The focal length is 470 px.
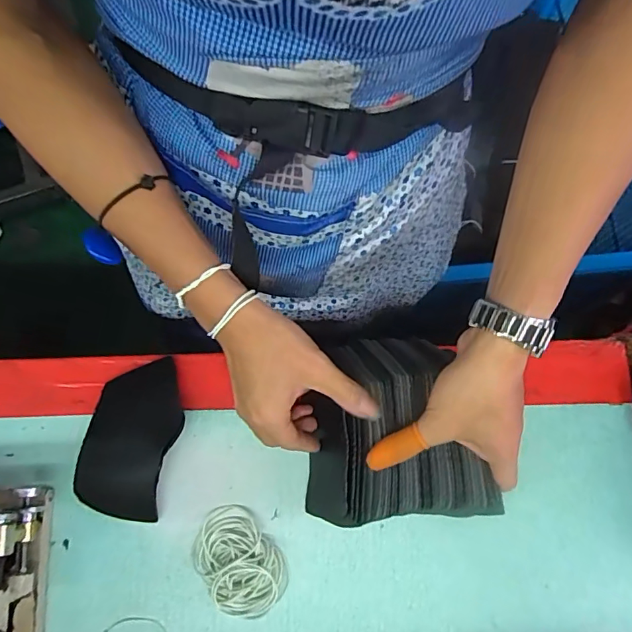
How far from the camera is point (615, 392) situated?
1.398 ft

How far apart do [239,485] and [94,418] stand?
0.483 feet

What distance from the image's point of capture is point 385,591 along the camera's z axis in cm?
38.2

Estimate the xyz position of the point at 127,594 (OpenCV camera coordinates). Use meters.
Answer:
(-0.163, 0.242, 0.387)

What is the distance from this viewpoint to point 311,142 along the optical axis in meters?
0.312

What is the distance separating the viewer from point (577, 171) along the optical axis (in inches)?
11.10

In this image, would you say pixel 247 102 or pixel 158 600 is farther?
pixel 158 600

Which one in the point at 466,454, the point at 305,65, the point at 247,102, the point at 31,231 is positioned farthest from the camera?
the point at 31,231

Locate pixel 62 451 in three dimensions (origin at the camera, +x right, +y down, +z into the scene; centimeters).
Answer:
(-23.2, 12.5, 42.2)

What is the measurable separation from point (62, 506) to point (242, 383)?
0.222 meters

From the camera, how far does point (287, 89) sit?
27.6 cm

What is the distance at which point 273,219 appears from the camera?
353 mm

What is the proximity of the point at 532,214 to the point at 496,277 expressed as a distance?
4.6 cm

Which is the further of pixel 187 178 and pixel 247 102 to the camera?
pixel 187 178

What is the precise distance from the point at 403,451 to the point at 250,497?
0.159 metres

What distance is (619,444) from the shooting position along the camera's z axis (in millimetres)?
412

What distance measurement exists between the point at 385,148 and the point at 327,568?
0.342m

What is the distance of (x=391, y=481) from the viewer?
13.64 inches

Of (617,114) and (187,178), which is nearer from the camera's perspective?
(617,114)

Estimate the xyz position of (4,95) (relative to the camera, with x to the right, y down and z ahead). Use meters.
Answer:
(-0.175, -0.123, 0.279)

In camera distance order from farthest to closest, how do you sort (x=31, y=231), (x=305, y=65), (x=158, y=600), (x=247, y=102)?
(x=31, y=231) > (x=158, y=600) > (x=247, y=102) > (x=305, y=65)

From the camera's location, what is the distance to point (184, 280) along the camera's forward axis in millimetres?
328

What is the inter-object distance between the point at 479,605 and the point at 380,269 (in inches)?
12.82
